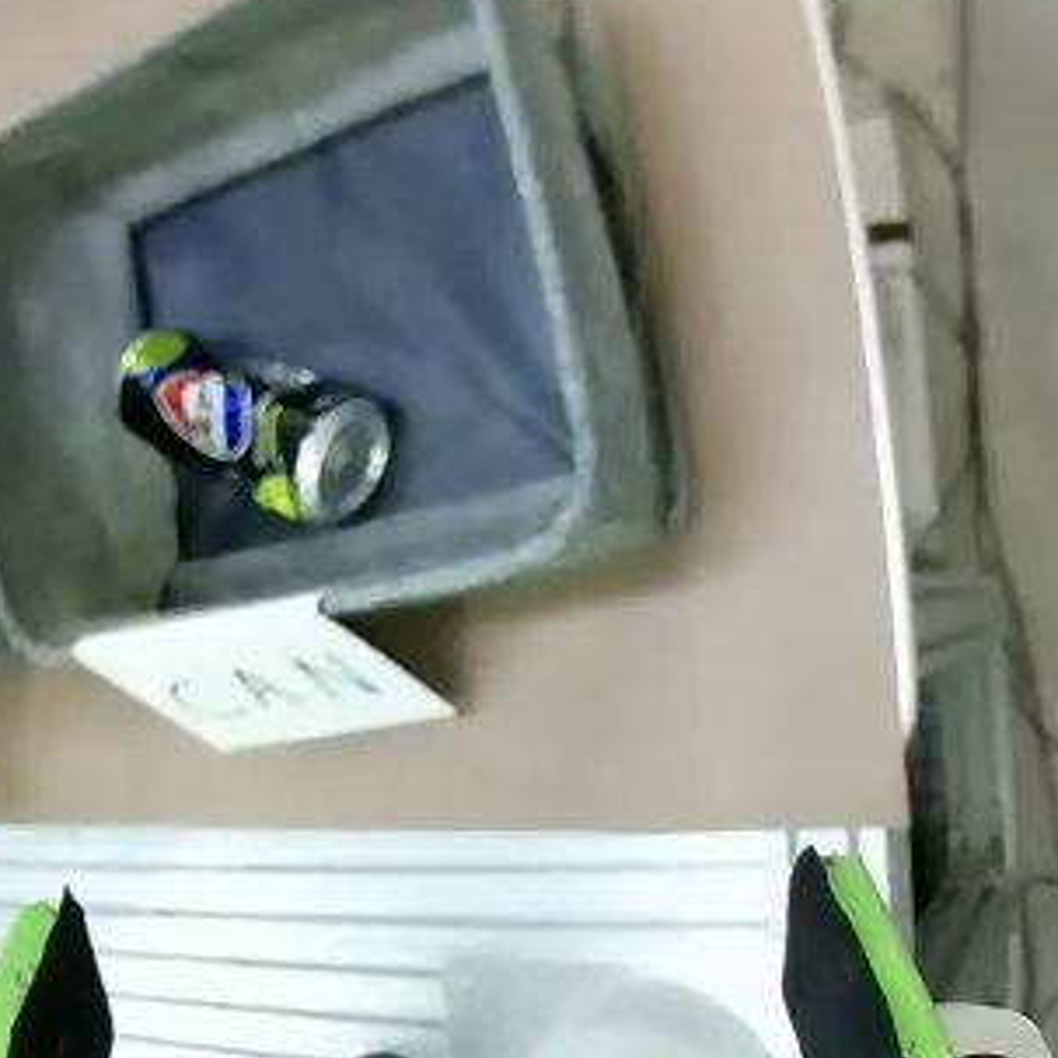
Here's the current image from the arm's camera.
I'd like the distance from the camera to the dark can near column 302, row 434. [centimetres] Estimated at 49.3 centimetres.
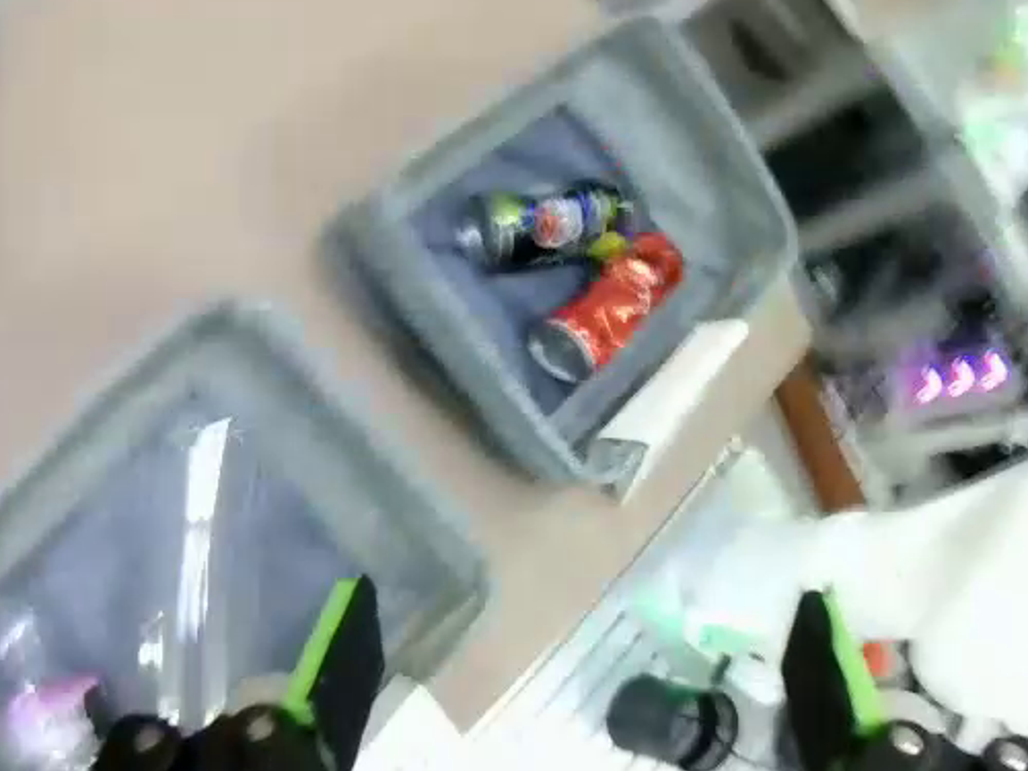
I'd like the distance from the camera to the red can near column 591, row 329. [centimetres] Estimated at 49.1 centimetres.
